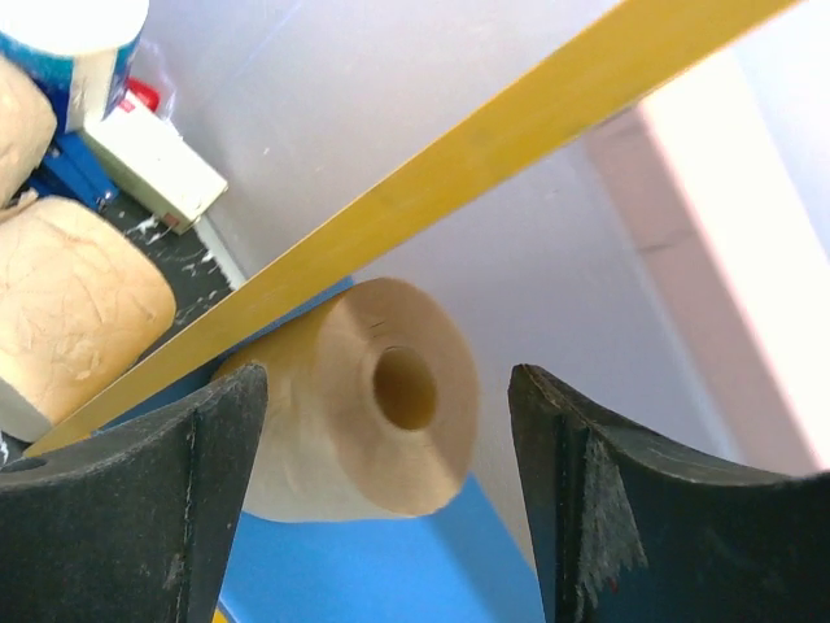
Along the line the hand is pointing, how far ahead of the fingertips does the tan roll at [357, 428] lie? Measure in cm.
Approximately 1.6 centimeters
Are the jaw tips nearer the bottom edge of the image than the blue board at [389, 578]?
No
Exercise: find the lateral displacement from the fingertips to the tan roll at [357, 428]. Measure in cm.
Left by 1.6 centimeters
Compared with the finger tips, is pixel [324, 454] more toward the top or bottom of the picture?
Bottom
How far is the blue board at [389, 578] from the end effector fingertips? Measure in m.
Approximately 0.233 meters
